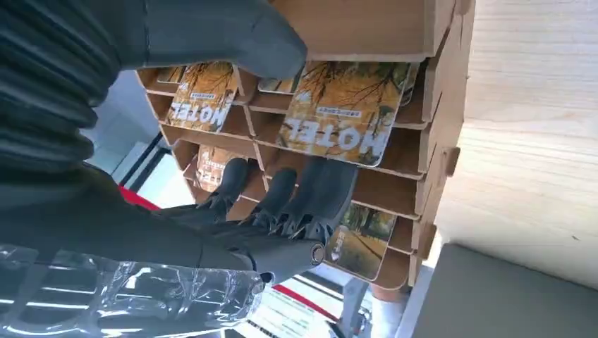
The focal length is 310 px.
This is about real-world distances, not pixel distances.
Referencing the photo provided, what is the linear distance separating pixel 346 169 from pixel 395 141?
0.088 ft

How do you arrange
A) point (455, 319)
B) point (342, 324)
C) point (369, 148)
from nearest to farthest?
point (369, 148), point (455, 319), point (342, 324)

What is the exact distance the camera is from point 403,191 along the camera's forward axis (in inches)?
6.12

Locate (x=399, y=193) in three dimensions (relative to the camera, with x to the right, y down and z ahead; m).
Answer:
(0.051, 0.011, 0.155)

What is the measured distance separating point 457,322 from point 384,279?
9.22 inches

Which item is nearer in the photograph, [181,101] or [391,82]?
[391,82]

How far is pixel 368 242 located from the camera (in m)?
0.168

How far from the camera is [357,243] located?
6.73 inches

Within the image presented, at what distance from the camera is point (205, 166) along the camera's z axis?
0.240 meters

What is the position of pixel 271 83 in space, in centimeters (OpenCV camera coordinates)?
(-1.5, -4.7, 16.1)

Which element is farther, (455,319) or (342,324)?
(342,324)

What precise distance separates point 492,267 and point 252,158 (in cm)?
35.4

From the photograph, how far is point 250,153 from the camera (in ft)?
0.667

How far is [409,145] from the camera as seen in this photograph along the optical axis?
14.0cm

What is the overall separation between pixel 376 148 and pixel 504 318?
1.122ft

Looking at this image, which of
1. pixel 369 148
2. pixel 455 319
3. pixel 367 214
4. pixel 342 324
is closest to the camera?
pixel 369 148

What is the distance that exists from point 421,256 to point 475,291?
26.2 cm

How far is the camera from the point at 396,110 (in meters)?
0.120

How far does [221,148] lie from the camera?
0.718 feet

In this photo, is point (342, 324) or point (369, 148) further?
point (342, 324)

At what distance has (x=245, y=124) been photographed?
18.4 centimetres

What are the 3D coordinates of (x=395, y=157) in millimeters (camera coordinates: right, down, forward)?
(44, -6, 139)

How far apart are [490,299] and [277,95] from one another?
36.0 cm
